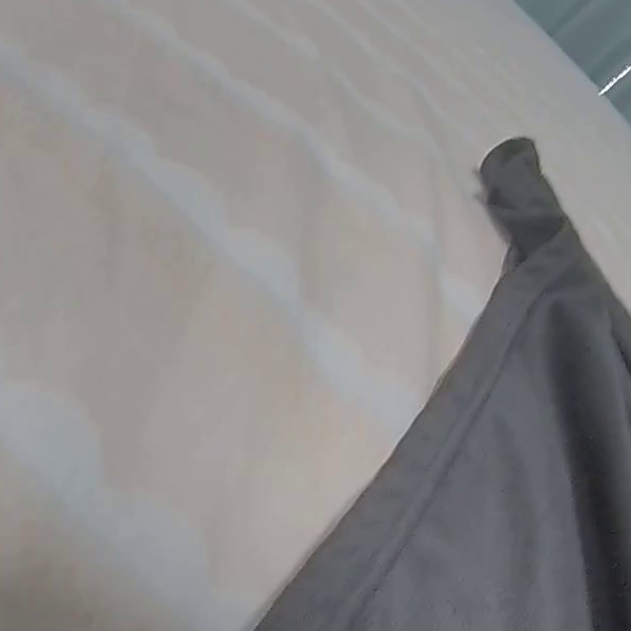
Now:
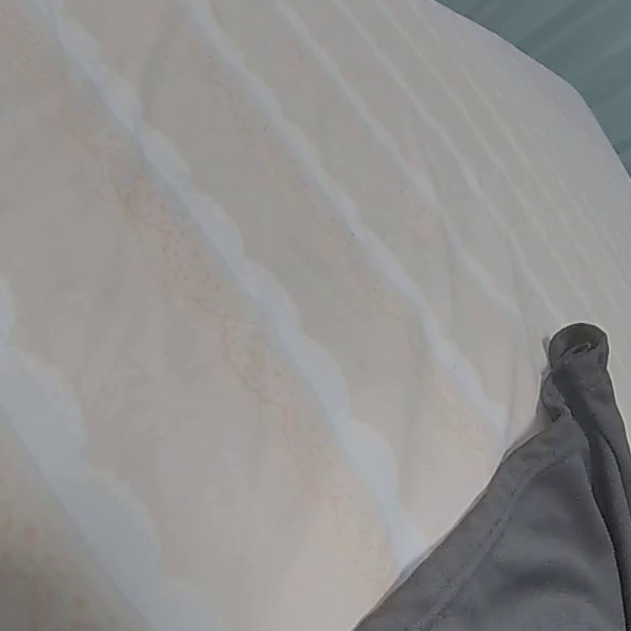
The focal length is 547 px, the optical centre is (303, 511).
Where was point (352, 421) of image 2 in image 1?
[231, 230]
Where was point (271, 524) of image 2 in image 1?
[137, 324]
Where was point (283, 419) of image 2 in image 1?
[143, 230]
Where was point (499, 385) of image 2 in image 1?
[420, 204]
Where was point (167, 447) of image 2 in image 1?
[7, 264]
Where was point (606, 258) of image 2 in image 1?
[543, 111]
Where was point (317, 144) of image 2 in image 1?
[171, 19]
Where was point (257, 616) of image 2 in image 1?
[128, 416]
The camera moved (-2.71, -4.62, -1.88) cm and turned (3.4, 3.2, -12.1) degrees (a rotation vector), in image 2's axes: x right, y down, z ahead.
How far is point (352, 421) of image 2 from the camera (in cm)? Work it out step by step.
Match in image 1: (231, 230)
Lens distortion: too large to triangulate
Depth ≈ 16.5 cm
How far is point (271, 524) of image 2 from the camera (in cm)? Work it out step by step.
Match in image 1: (137, 324)
Lens distortion: too large to triangulate
Depth ≈ 13.7 cm
